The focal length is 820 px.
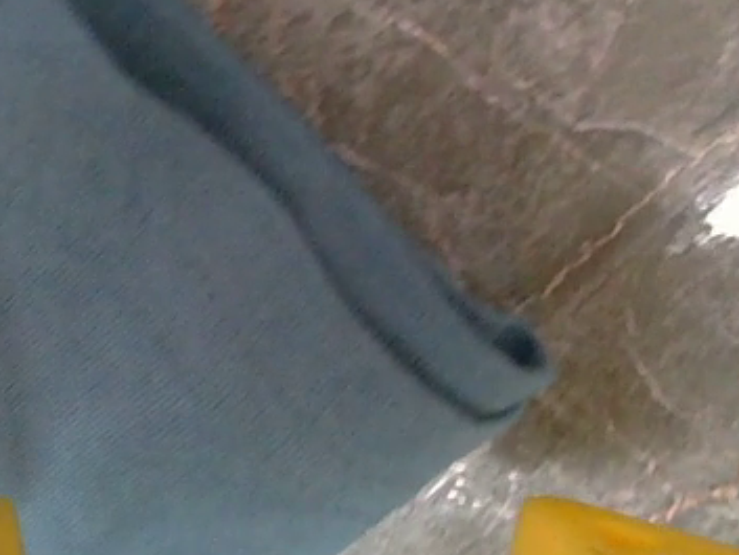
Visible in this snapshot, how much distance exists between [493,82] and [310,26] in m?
0.02

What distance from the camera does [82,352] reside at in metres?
0.10

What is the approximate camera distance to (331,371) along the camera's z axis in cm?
9.6

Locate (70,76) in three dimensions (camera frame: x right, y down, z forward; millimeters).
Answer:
(-33, -22, 85)

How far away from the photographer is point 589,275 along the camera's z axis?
0.10 m

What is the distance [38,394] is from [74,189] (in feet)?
0.09

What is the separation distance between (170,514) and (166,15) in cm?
6.2

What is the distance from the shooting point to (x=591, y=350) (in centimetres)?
9.9

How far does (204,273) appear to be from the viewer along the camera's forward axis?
9.3cm

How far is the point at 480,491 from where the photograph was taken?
0.358 feet

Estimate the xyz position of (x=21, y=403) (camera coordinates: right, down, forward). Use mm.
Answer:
(-44, 16, 100)

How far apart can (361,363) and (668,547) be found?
3.6 centimetres

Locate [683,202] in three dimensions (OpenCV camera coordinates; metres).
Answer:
(0.033, -0.008, 0.091)

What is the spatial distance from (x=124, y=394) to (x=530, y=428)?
0.164 ft

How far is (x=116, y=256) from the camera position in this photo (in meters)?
0.09

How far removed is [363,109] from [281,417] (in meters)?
0.04

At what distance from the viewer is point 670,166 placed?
89mm

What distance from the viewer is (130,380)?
0.320 feet
